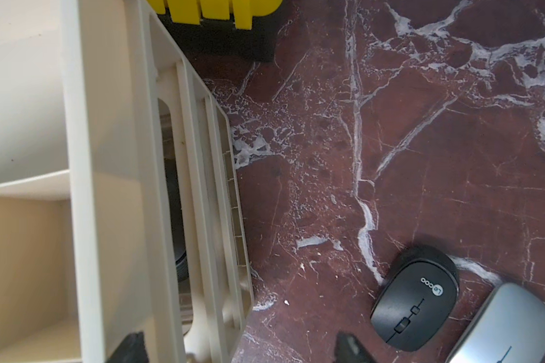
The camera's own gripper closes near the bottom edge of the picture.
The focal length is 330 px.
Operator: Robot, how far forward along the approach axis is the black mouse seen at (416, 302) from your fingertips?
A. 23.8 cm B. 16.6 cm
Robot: B.
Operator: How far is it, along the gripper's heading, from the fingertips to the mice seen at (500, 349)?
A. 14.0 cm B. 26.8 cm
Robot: A.
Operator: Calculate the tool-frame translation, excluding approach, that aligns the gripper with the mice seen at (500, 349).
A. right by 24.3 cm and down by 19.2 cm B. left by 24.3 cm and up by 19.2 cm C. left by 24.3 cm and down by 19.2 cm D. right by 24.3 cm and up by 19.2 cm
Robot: A.
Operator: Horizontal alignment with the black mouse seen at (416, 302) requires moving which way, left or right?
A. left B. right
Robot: B.
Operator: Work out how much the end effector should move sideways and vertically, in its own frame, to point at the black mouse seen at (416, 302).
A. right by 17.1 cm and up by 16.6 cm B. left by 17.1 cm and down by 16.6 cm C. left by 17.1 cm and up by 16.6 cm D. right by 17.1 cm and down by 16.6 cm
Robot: D.
